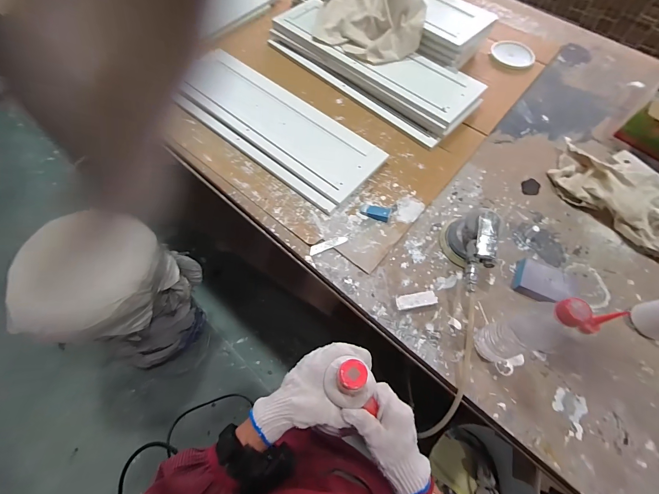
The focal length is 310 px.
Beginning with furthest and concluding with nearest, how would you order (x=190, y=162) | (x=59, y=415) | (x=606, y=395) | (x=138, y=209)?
(x=138, y=209) > (x=59, y=415) > (x=190, y=162) > (x=606, y=395)

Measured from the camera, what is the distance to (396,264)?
0.62 metres

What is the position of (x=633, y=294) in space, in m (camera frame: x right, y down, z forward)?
(0.598, 0.093, 0.612)

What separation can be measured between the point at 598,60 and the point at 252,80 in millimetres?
1050

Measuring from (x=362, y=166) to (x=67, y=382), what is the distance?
142.3 centimetres

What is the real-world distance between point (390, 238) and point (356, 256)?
0.08m

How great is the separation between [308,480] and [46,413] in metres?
1.37

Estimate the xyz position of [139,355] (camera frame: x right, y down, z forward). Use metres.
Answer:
(-0.668, 0.382, 1.097)

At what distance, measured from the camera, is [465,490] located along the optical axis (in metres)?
0.95

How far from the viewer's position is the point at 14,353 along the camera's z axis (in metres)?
1.33

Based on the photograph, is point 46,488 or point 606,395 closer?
point 606,395

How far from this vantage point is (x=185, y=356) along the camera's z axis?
1257mm

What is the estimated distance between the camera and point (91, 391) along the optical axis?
1.21 meters

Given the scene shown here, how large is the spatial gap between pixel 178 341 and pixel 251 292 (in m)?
0.37

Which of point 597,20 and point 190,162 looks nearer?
point 190,162

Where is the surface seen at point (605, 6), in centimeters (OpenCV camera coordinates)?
(128.7, -112.0, 144.3)

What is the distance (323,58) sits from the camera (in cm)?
84.3

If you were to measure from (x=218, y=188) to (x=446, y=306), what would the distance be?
0.55m

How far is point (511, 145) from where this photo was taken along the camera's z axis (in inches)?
30.60

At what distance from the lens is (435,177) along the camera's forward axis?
0.72 meters

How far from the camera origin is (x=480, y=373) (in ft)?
1.76

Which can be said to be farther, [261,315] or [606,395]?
[261,315]

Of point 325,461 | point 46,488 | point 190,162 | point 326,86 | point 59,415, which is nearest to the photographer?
point 325,461
